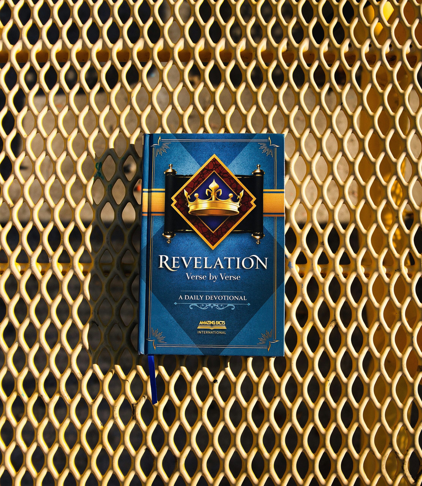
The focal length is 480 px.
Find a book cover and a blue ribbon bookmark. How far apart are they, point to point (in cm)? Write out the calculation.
Book cover: pixel (212, 244), depth ≈ 47.1 cm
Blue ribbon bookmark: pixel (152, 378), depth ≈ 47.7 cm
Difference in the image plane ≈ 14.5 cm
Depth difference = 47.7 − 47.1 = 0.6 cm
Straight-line distance = √(difference in the image plane² + depth difference²) = √(14.5² + 0.6²) = 14.5 cm
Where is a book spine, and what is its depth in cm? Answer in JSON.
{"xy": [143, 244], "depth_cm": 47.5}
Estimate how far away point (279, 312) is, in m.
0.470
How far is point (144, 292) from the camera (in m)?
0.470
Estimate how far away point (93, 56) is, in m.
0.510
